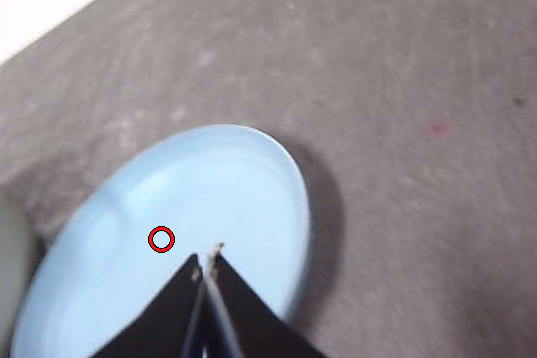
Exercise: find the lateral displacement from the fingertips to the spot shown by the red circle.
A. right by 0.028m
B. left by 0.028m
B
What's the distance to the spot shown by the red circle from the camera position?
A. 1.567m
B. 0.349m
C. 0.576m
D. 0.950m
B
